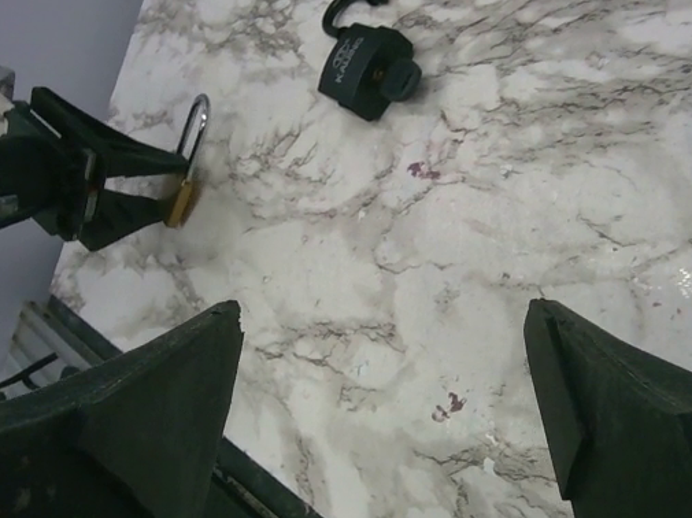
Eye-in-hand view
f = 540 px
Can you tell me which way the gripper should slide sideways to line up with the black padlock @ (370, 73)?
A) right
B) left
B)

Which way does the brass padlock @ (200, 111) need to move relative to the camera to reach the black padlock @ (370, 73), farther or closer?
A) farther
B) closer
B)

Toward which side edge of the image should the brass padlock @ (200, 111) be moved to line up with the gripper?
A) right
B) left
A)

